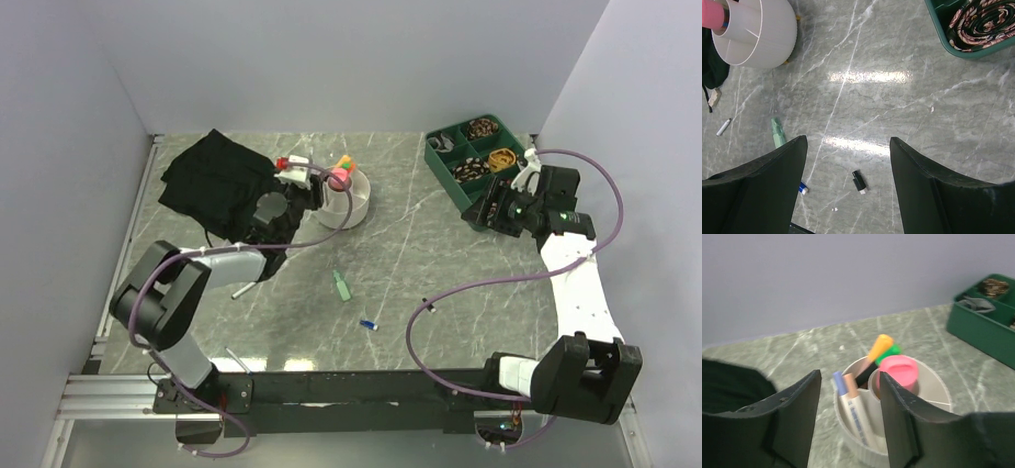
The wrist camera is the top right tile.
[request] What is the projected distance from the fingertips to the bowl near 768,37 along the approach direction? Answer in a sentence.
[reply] To be level with the bowl near 768,37, the gripper must still advance 226 millimeters.
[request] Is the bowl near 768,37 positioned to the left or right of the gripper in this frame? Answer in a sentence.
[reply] In this image, the bowl near 768,37 sits on the gripper's left.
